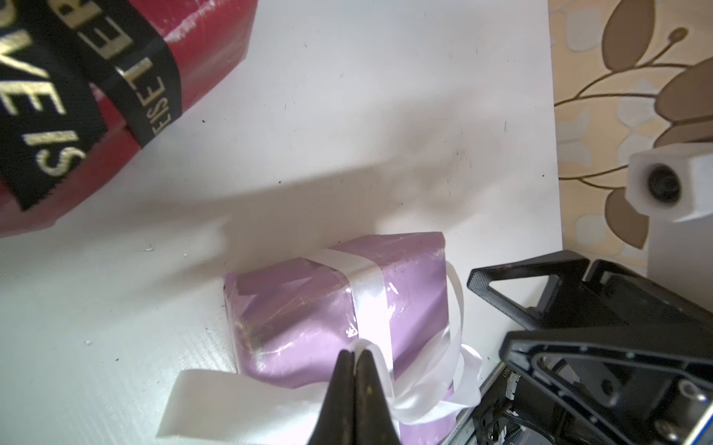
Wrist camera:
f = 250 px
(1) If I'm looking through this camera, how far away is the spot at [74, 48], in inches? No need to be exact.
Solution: Around 3 in
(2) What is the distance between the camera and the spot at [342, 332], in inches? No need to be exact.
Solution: Around 5 in
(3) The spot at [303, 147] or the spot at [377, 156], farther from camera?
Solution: The spot at [377, 156]
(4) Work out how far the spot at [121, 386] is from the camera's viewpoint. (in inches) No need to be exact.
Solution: Around 5 in
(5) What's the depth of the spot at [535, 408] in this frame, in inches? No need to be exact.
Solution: Around 14 in
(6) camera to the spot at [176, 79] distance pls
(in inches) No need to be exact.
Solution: Around 4 in
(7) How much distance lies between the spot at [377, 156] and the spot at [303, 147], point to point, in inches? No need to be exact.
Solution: Around 3 in
